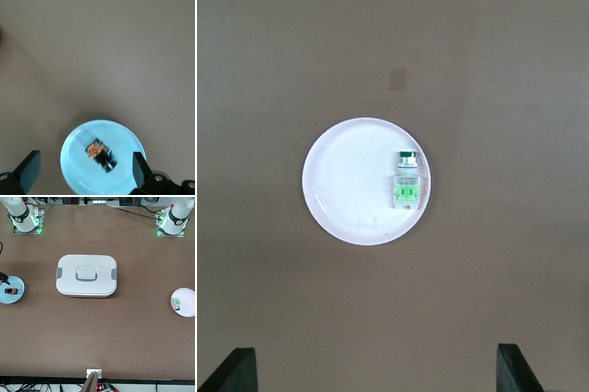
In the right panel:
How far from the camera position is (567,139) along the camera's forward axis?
583 mm

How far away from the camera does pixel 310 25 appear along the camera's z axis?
571 mm

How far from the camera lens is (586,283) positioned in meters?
0.614

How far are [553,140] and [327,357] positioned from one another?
48.1 centimetres

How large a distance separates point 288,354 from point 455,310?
273mm

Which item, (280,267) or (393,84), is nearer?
(393,84)

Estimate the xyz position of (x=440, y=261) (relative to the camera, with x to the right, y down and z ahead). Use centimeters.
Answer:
(7.3, 10.0, 61.5)

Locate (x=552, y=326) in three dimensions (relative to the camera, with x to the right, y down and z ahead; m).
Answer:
(0.251, 0.205, 0.625)

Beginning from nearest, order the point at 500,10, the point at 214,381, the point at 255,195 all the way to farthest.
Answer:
the point at 214,381
the point at 500,10
the point at 255,195

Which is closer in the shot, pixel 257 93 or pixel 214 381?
pixel 214 381

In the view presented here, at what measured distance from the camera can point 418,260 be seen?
2.023 feet

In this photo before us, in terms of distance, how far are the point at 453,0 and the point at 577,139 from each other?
0.264m

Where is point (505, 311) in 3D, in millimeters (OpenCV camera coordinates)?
(175, 180, 624)

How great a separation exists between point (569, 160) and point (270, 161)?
43.9 centimetres

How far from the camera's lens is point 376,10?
1.853ft

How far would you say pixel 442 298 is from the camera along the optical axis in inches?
24.56

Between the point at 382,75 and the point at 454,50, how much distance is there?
0.353ft

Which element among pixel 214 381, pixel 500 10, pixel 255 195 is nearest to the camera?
pixel 214 381

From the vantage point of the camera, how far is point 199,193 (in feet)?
2.003

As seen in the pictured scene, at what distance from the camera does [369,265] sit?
62.0 cm

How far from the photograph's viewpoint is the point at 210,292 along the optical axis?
63.3cm

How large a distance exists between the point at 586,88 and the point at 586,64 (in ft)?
0.109

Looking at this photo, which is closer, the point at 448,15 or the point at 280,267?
the point at 448,15
